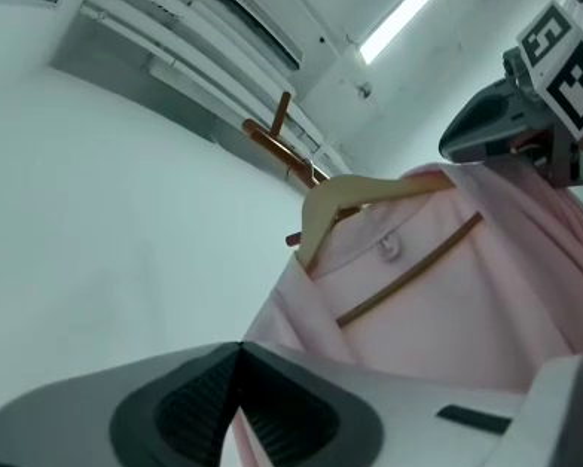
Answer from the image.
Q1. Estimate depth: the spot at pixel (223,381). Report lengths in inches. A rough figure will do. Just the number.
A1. 3

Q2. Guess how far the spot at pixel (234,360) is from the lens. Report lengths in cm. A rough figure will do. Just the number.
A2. 9

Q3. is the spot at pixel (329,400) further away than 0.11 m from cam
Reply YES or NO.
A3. NO.

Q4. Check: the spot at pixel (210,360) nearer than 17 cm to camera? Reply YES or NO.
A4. YES.

